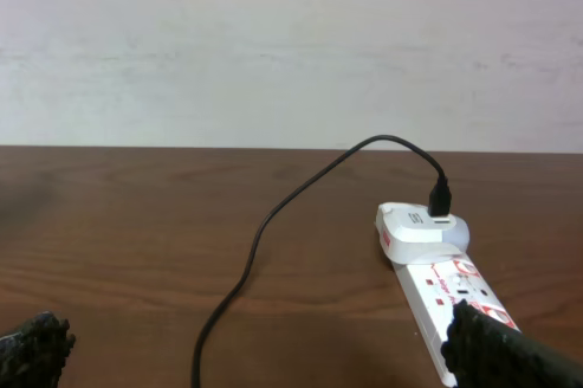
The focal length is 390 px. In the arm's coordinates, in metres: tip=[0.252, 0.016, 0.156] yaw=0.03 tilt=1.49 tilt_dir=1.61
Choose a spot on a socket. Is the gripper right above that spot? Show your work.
Socket: at (453, 291)
Spot straight below the gripper: below the picture
Gap right in the picture ≈ 0.157 m
Gap up in the picture ≈ 0.167 m
Picture right, in the arm's axes = (cos(yaw), sin(yaw)) = (cos(0.03), sin(0.03)) = (1.000, 0.030)
Picture up, in the arm's axes = (-sin(yaw), cos(yaw)) = (-0.030, 1.000)
Move = gap right × picture right + gap up × picture up = 0.157 × (1.000, 0.030) + 0.167 × (-0.030, 1.000) = (0.152, 0.172) m
Target = tip + move = (0.252, 0.016) + (0.152, 0.172) = (0.404, 0.188) m
Distance to move = √(0.152² + 0.172²) = 0.230 m
Lined up (within 0.02 m)? 0.230 ≥ 0.02, so no
